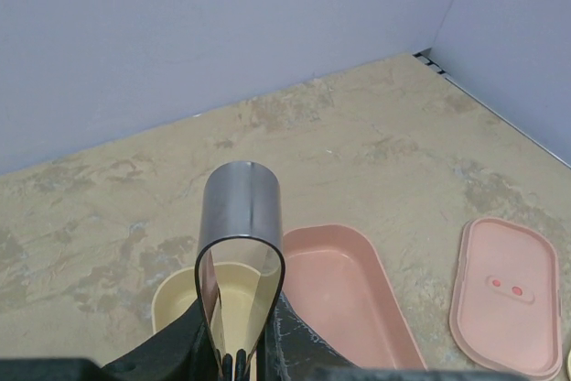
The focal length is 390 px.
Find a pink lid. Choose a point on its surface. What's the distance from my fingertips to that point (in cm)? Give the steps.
Where the fingertips would meet: pixel (245, 288), depth ~ 14.8 cm
Pink lid: pixel (504, 313), depth ~ 38.6 cm
Ahead = object depth - fingertip depth = 38.6 - 14.8 = 23.8 cm
Right of the fingertips ~ 24.4 cm
Down from the fingertips ~ 6.5 cm
Straight-line distance = sqrt(ahead**2 + right**2 + down**2) = sqrt(23.8**2 + 24.4**2 + 6.5**2) = 34.7 cm
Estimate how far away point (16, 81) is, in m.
0.39
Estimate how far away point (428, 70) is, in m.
0.66
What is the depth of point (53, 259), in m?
0.39
